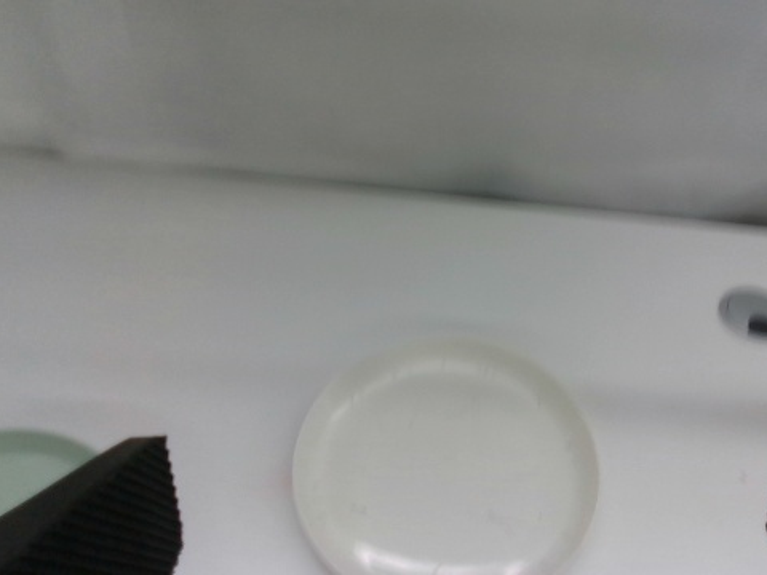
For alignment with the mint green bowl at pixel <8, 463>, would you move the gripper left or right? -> Left
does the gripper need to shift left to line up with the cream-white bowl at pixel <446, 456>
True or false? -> True
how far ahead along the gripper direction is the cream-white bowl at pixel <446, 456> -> 29 cm
